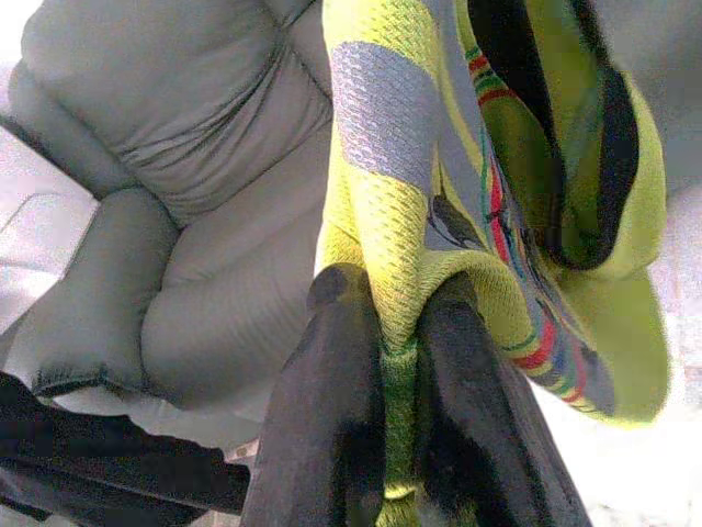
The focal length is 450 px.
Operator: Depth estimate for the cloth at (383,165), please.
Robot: The camera is 7.1 cm from the cloth at (383,165).
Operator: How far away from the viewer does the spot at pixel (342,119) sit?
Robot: Estimated at 7.5 cm.
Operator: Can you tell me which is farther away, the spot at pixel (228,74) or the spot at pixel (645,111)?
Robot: the spot at pixel (228,74)
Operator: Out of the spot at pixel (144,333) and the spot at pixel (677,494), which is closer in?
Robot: The spot at pixel (677,494).
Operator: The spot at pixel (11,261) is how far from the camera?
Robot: Close to 79.5 cm.
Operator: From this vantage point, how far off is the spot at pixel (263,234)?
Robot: Close to 83.8 cm.
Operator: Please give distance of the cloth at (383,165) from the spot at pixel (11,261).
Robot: They're about 95.8 cm apart.
